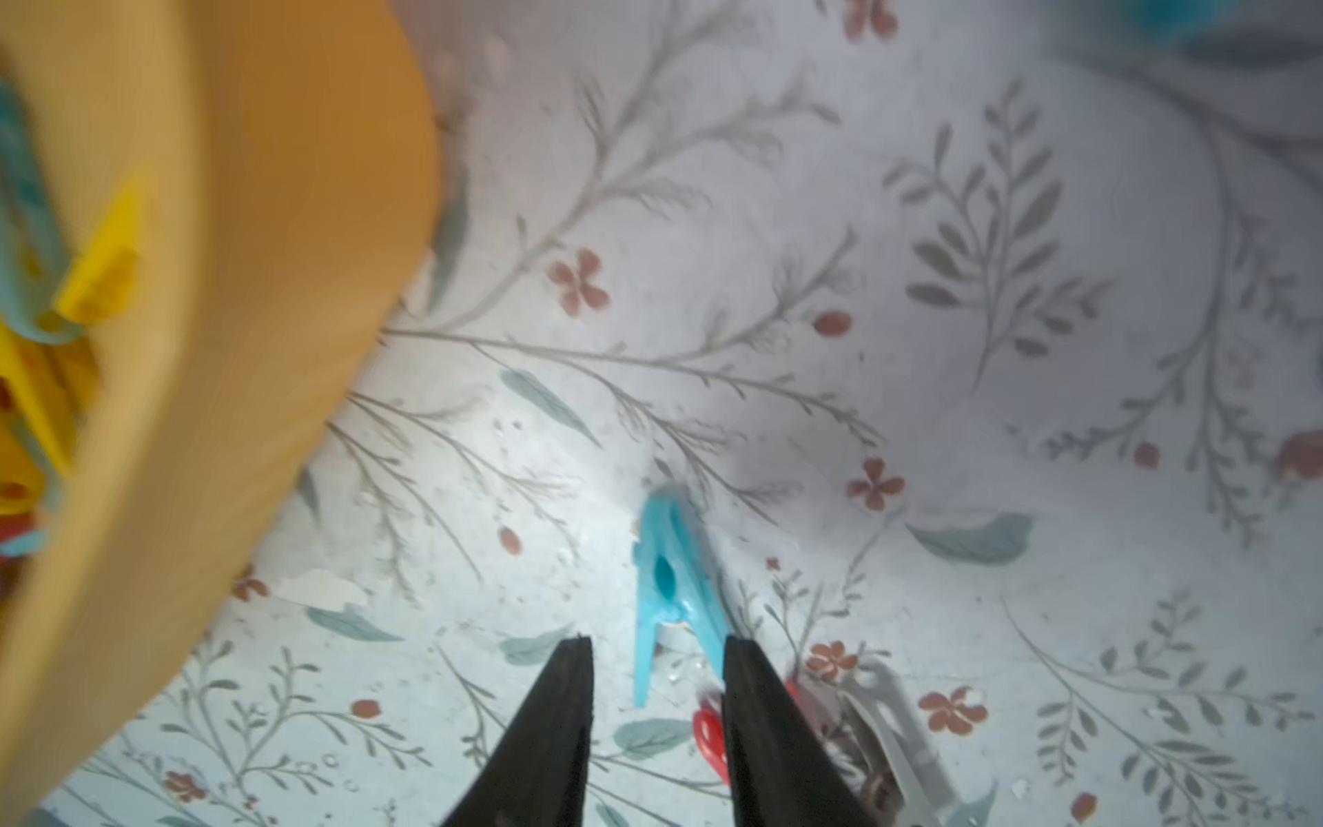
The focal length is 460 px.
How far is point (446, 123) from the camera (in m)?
0.10
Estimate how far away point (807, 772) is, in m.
0.06
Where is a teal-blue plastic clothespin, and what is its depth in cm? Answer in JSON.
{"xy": [677, 595], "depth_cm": 11.7}
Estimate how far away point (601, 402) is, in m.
0.12
